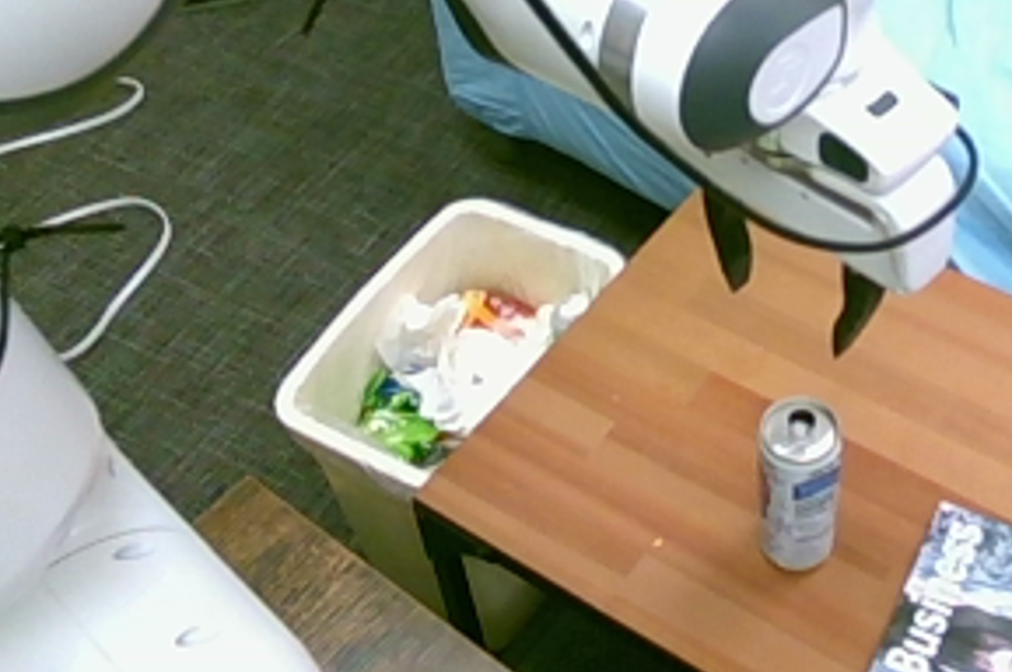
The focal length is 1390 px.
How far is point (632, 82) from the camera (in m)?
0.620
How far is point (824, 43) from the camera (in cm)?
64.0
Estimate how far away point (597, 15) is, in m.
0.620
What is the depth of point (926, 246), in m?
0.743
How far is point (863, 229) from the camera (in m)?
0.758
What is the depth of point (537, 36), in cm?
64.4
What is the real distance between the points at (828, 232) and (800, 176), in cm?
3.6
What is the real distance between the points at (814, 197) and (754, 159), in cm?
4.5
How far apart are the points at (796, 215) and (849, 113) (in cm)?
10.1
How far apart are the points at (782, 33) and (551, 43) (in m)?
0.110
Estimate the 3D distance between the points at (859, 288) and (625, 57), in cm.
25.1
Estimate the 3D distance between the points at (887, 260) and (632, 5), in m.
0.228
